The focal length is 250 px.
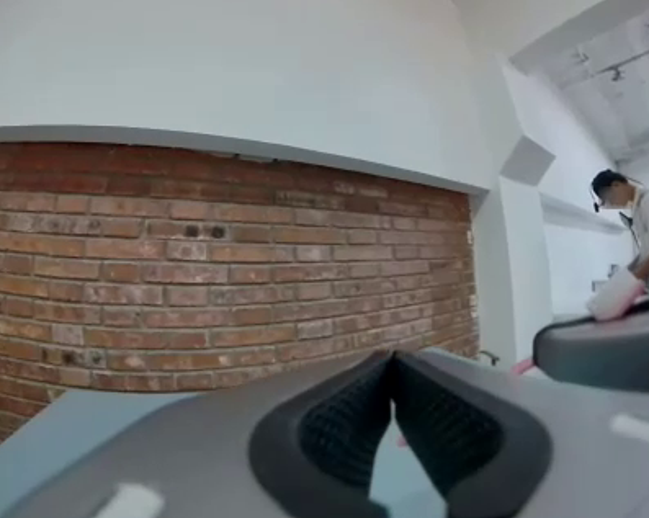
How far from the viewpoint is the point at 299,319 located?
2.459 ft

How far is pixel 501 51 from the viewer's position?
77.8 cm

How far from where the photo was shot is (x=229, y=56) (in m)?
0.568

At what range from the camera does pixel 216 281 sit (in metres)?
0.683

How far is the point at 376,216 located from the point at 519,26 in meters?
1.280

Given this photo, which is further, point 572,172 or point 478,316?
point 572,172

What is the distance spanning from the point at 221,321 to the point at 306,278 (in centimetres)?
26.8

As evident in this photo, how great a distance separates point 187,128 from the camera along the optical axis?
542 millimetres

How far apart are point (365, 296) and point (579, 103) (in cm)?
384.0

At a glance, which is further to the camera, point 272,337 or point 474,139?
point 474,139

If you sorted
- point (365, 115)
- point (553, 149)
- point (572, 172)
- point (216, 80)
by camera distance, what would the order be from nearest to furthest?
point (216, 80), point (365, 115), point (553, 149), point (572, 172)

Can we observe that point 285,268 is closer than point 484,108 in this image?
Yes

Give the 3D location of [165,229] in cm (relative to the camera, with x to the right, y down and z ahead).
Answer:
(-43.5, -6.9, 64.4)

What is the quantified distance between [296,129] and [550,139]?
1.247m

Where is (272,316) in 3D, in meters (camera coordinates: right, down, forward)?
(-0.152, 0.165, 0.724)

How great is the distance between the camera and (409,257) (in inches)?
35.07

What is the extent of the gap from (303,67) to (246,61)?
0.571 ft

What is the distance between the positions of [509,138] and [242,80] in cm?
104.2

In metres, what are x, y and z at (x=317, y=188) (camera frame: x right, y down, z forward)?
(-0.026, -0.227, 0.786)

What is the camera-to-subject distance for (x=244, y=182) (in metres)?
0.713

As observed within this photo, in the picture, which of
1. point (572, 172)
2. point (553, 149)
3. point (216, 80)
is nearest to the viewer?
point (216, 80)

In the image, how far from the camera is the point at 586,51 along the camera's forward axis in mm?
984

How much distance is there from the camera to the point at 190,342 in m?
0.652
